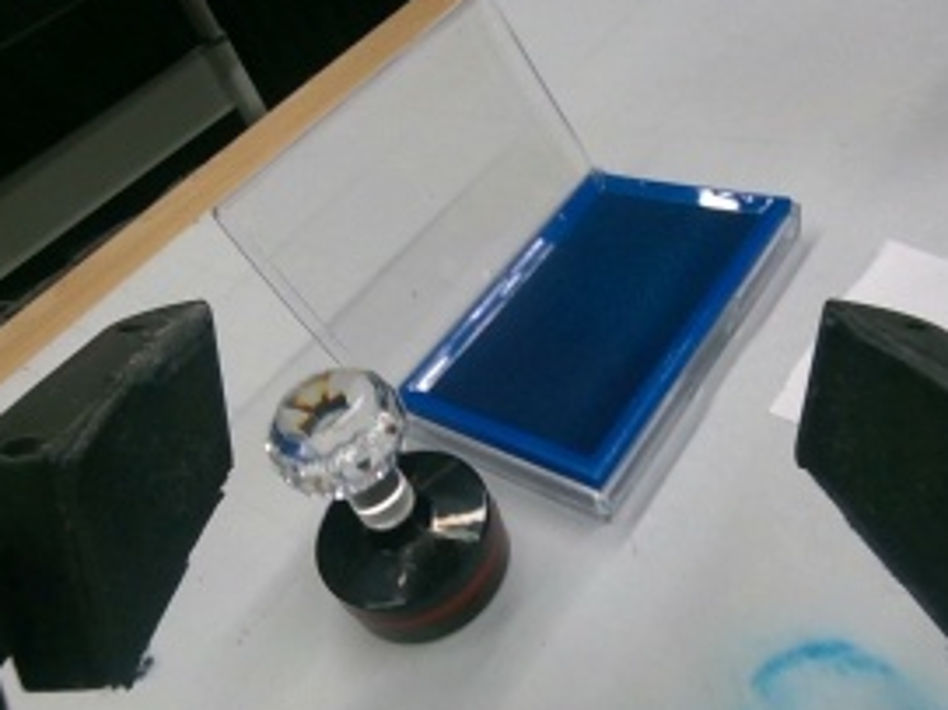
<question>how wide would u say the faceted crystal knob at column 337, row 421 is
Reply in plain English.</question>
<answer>Maybe 3 cm.</answer>
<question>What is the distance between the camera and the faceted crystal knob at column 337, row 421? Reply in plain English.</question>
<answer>The camera is 17 cm from the faceted crystal knob at column 337, row 421.</answer>
